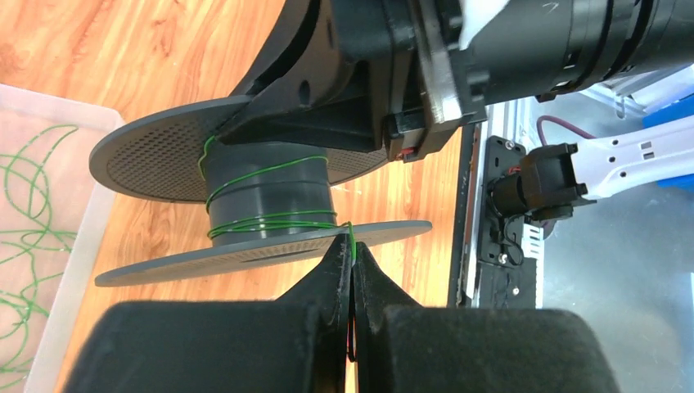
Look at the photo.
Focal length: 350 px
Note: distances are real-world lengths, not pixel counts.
<question>How much is the distance from pixel (238,182) to pixel (316,47)? No need to be exact.</question>
<answer>The distance of pixel (238,182) from pixel (316,47) is about 115 millimetres.</answer>
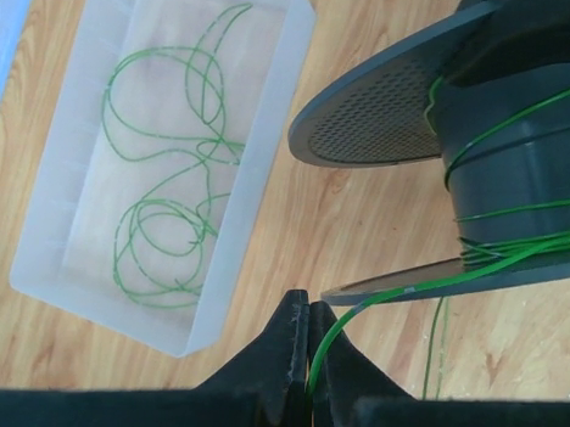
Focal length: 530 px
<question>How much is the distance from pixel (308,29) to pixel (59,224)? No need to be exact.</question>
<answer>The distance of pixel (308,29) from pixel (59,224) is about 273 millimetres.</answer>
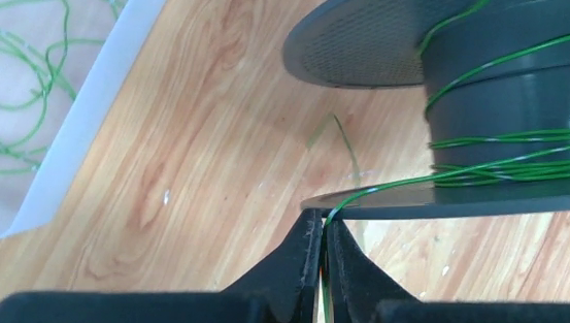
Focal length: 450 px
<question>How much is the distance from pixel (495,96) to pixel (535,94)? No need to be exact.</question>
<answer>The distance of pixel (495,96) from pixel (535,94) is about 13 millimetres.</answer>
